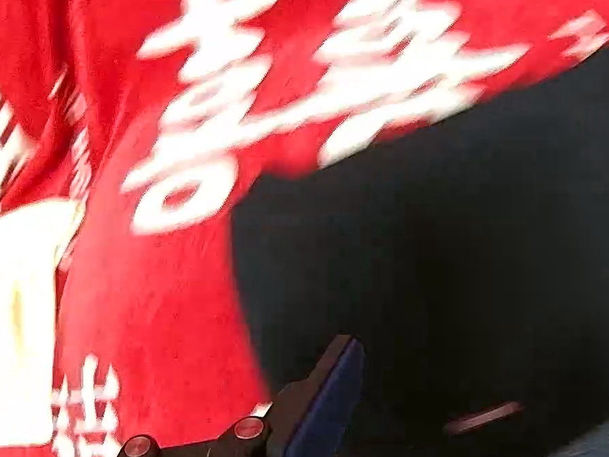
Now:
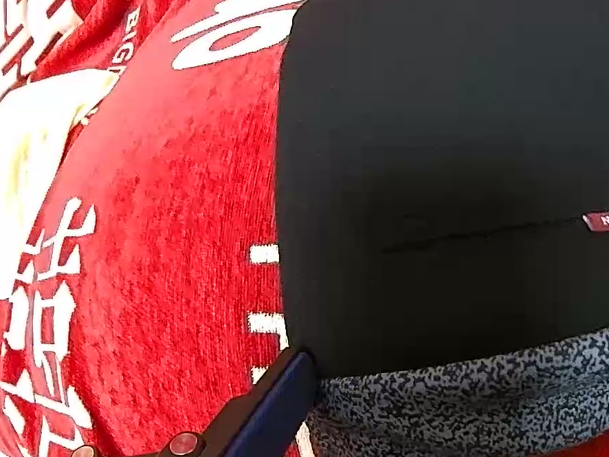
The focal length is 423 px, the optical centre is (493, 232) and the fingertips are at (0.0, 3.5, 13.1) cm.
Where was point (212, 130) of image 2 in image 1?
[190, 306]
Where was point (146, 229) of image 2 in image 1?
[165, 393]
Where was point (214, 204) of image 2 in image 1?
[214, 374]
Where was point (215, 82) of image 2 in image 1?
[178, 253]
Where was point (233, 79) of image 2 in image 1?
[193, 252]
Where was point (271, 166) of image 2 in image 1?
[248, 342]
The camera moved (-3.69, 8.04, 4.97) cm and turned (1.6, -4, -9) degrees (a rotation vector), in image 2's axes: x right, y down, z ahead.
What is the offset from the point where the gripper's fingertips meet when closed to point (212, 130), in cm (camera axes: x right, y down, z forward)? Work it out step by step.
Same point in image 1: (190, 306)
Lens distortion: too large to triangulate
Estimated depth ~ 19.0 cm
Right of the camera ~ -15.4 cm
Down from the camera ~ -5.6 cm
Offset = (right, down, depth) - fingertips = (-15.4, -5.6, 19.0) - (0.0, 3.5, 13.1) = (-15.4, -9.1, 5.9) cm
Between the fingers? no
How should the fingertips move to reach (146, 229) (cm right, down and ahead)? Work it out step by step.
Same point in image 1: (165, 393)
Lens distortion: too large to triangulate
Estimated depth ~ 16.6 cm
Right of the camera ~ -18.1 cm
Down from the camera ~ -0.2 cm
Offset = (right, down, depth) - fingertips = (-18.1, -0.2, 16.6) - (0.0, 3.5, 13.1) = (-18.1, -3.7, 3.5) cm
Between the fingers? no
